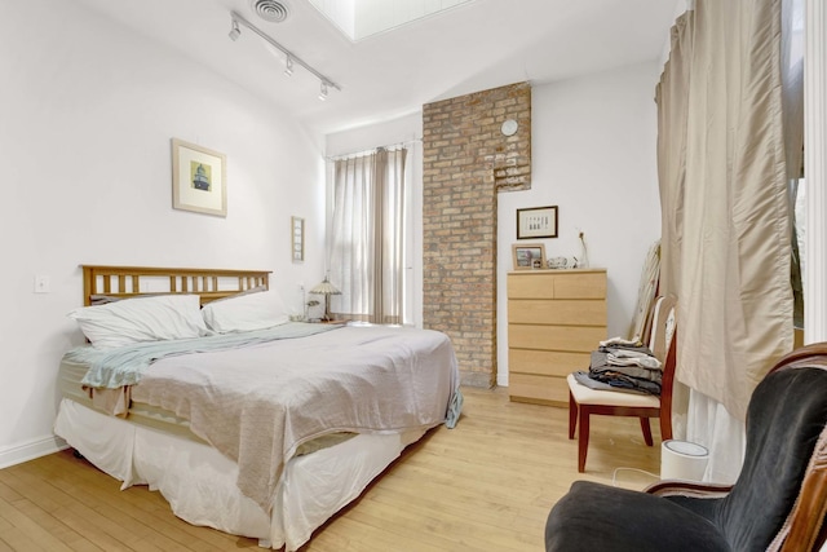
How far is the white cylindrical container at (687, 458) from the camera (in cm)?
144.1
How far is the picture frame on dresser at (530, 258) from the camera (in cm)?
353.3
